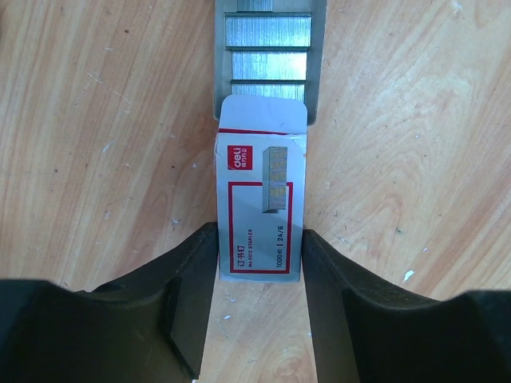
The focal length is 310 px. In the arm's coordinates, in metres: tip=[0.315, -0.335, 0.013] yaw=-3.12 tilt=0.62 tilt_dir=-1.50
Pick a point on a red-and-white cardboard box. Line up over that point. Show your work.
Red-and-white cardboard box: at (261, 139)
Going straight down, the gripper lands at: (258, 233)
Gap right in the picture ~ 0.001 m
Gap up in the picture ~ 0.046 m
Picture right, in the arm's axes = (cos(yaw), sin(yaw)) = (cos(-3.12), sin(-3.12)) = (-1.000, -0.022)
Picture up, in the arm's axes = (-sin(yaw), cos(yaw)) = (0.022, -1.000)
Move = gap right * picture right + gap up * picture up = 0.001 * (-1.000, -0.022) + 0.046 * (0.022, -1.000) = (0.000, -0.046) m
New position = tip + move = (0.315, -0.335) + (0.000, -0.046) = (0.315, -0.381) m
Distance to move = sqrt(0.000**2 + (-0.046)**2) = 0.046 m
Lined up before moving (within 0.02 m)? 0.046 >= 0.02, so no
